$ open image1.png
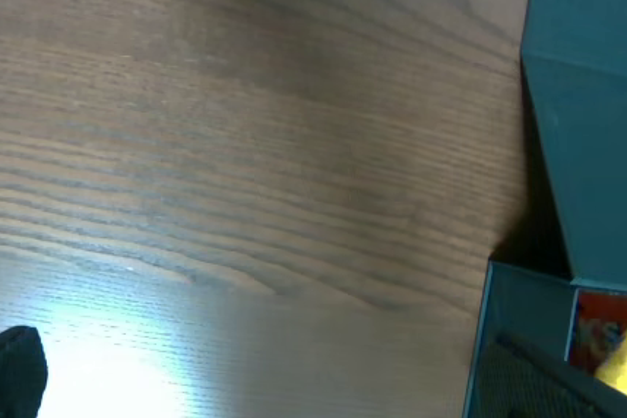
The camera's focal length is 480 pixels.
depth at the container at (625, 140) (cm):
35.1
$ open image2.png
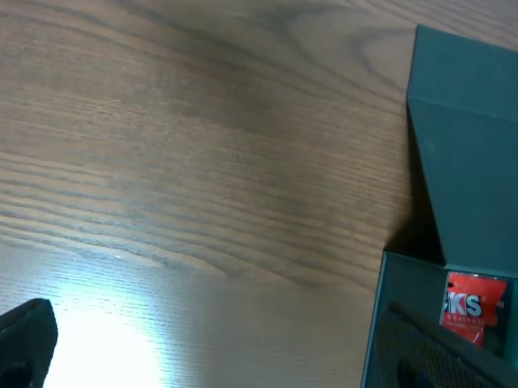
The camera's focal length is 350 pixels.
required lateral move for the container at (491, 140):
right
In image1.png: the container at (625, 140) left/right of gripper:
right
